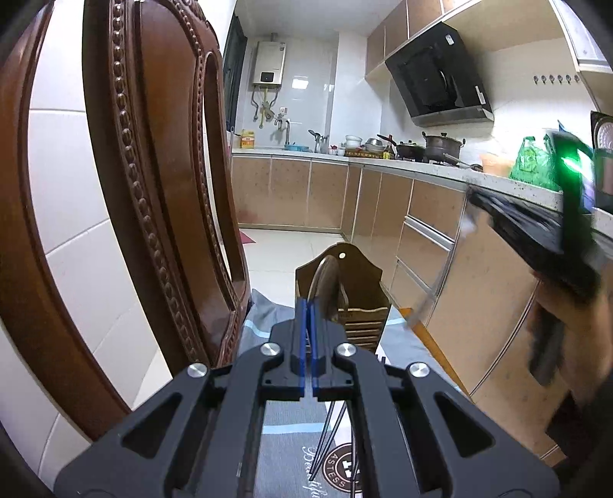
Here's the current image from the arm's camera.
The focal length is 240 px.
Hey, which is nearer the camera, the striped cloth seen at (284, 429) or the spoon seen at (326, 284)? Use a full sentence.
Checking the striped cloth seen at (284, 429) against the spoon seen at (326, 284), the one with less depth is the spoon.

Hey, which is nearer the camera, the surface at (151, 322) or the surface at (436, 320)? Use a full sentence.
Checking the surface at (151, 322) against the surface at (436, 320), the one with less depth is the surface at (151, 322).

Hey, which is nearer the camera, the surface at (456, 107) or the surface at (267, 388)? Use a full sentence.
Checking the surface at (456, 107) against the surface at (267, 388), the one with less depth is the surface at (267, 388).

Hey, which is nearer the camera, the surface at (354, 298) or the surface at (168, 175)? Use a full sentence.
Checking the surface at (354, 298) against the surface at (168, 175), the one with less depth is the surface at (168, 175).

